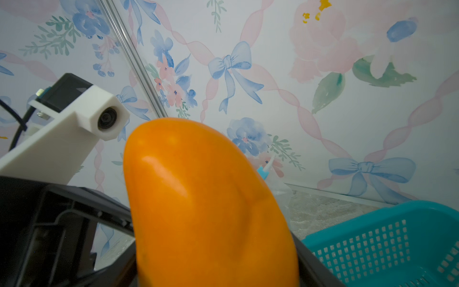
> What would it take, sideways and vertically, for the arm to point at the teal basket near 396,246? (in m)
right: 0.29 metres, down: 0.18 metres
> Would a 0.05 metres advance of the TCP along its approach vector fall short of the teal basket near 396,246?
yes
